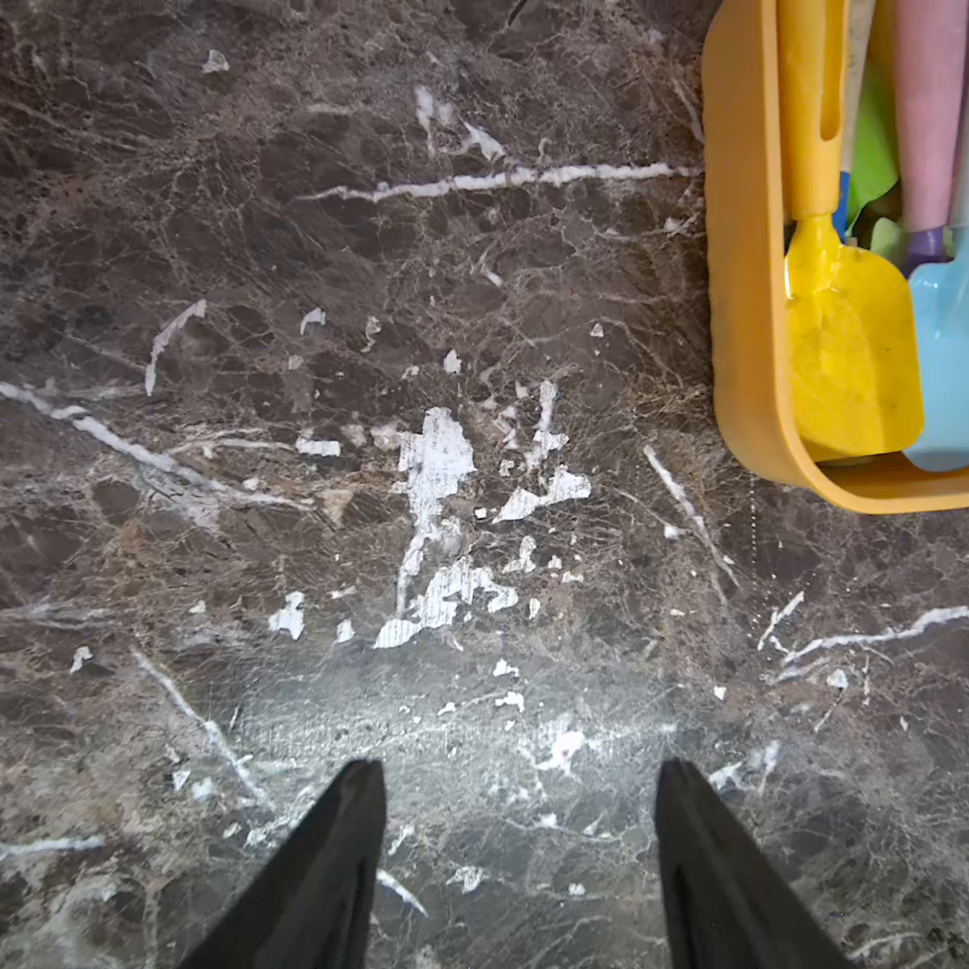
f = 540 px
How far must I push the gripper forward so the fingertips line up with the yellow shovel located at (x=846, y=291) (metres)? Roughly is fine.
0.19 m.
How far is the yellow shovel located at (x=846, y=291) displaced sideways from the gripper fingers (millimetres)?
146 mm to the right.
